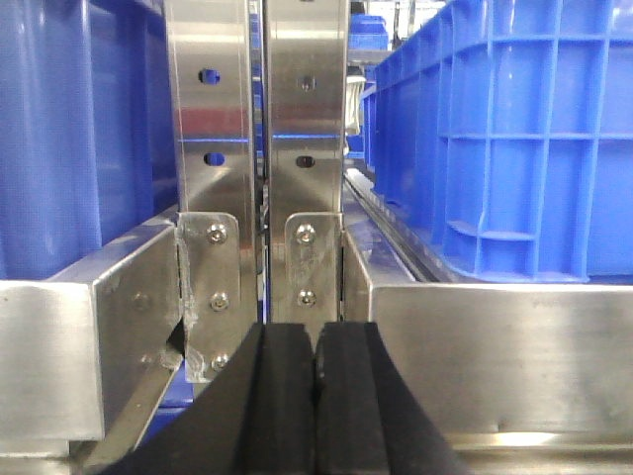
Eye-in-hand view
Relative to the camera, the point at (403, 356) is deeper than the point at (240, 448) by 157 millimeters.
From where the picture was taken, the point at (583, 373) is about 215 millimeters away.
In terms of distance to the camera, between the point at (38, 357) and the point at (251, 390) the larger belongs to the point at (38, 357).
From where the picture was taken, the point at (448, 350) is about 221 millimeters away.
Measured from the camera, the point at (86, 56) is 269 millimeters away.
